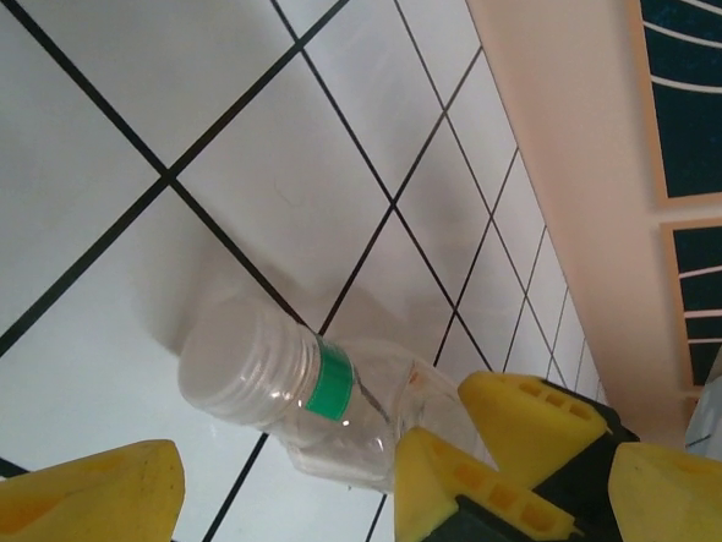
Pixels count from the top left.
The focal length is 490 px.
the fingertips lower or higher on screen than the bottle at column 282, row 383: Lower.
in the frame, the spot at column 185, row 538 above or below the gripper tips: Below.
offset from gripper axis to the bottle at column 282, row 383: 1.5 inches left / 1.0 inches down.
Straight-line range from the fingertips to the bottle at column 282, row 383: 3.0 inches.
